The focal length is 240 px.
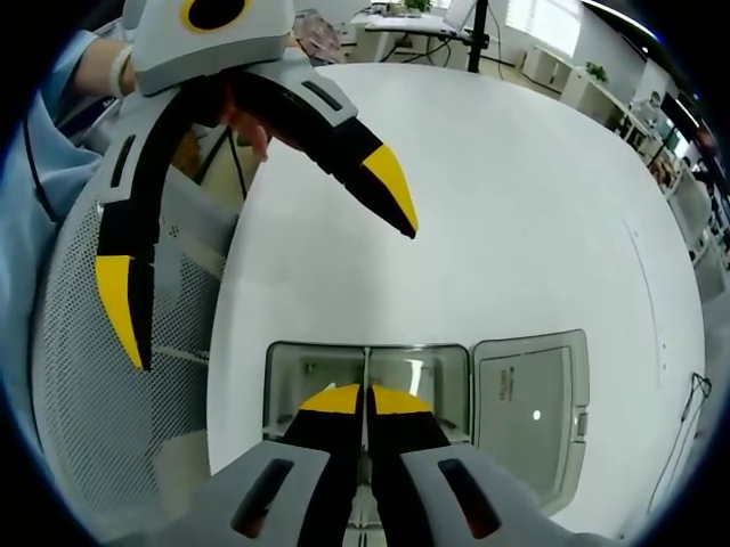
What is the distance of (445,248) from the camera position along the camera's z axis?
19.9 cm

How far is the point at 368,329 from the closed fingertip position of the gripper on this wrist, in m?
0.06

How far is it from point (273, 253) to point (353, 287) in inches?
3.17

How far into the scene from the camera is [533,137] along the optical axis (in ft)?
0.91

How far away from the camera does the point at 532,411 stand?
0.393ft

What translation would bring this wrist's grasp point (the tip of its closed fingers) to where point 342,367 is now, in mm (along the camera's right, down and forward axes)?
(-21, 2, 39)

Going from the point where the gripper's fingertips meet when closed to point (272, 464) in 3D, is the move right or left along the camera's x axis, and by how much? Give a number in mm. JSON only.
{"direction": "left", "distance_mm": 29}

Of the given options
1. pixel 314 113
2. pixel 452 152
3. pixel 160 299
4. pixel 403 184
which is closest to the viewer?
pixel 314 113

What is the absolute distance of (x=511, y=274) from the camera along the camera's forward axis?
187mm

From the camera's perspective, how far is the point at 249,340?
175 millimetres

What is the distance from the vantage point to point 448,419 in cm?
13.4

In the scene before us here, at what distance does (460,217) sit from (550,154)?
252 mm

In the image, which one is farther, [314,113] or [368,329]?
[368,329]

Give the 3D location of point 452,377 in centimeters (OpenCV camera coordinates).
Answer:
(5.4, 6.2, 13.6)

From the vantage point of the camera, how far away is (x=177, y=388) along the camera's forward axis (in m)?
0.17

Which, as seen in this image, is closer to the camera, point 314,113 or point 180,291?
point 314,113

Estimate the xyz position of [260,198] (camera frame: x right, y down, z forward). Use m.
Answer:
(-0.113, -0.086, 0.233)

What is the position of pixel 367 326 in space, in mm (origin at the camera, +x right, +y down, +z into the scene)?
(1, 35, 176)

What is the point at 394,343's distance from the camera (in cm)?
17.1

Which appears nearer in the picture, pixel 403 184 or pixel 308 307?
pixel 403 184

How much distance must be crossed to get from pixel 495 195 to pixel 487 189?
1.1 centimetres

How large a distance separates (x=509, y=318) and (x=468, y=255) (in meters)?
0.07

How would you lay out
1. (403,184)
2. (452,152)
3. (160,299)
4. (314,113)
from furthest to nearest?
1. (452,152)
2. (160,299)
3. (403,184)
4. (314,113)

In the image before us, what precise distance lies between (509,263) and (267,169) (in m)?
0.28

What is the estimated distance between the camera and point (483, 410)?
12.1 cm

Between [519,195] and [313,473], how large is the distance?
29.7cm

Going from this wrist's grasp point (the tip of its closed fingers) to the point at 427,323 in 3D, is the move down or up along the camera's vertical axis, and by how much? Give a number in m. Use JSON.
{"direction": "up", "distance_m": 0.029}
